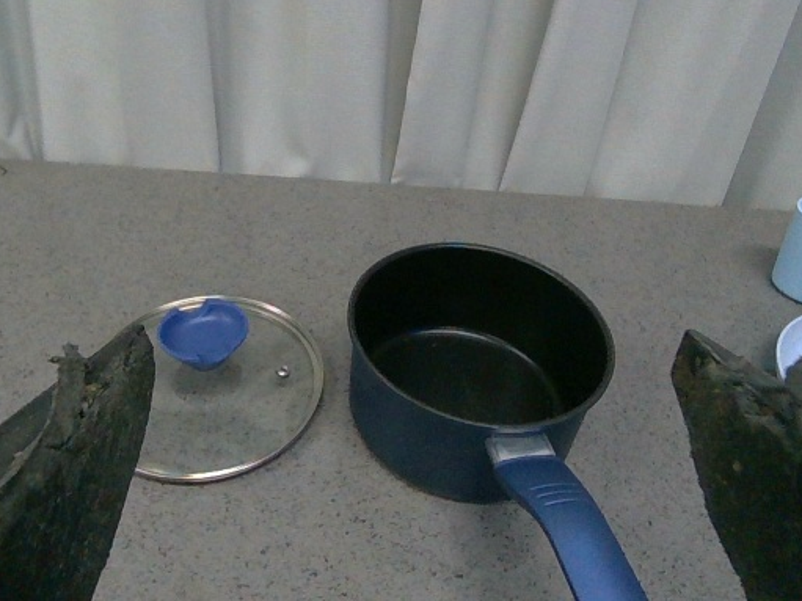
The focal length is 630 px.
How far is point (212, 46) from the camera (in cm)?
64.7
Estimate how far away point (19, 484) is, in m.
0.066
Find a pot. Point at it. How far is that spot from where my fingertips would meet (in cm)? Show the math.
Where the fingertips would meet: pixel (413, 348), depth ≈ 10.2 cm
Pot: pixel (484, 358), depth ≈ 48.4 cm
Ahead = object depth − fingertip depth = 48.4 − 10.2 = 38.2 cm
Right of the fingertips ≈ 9.4 cm
Down from the fingertips ≈ 7.7 cm
Total distance = √(ahead² + right² + down²) = √(38.2² + 9.4² + 7.7²) = 40.1 cm
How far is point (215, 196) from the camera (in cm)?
67.3
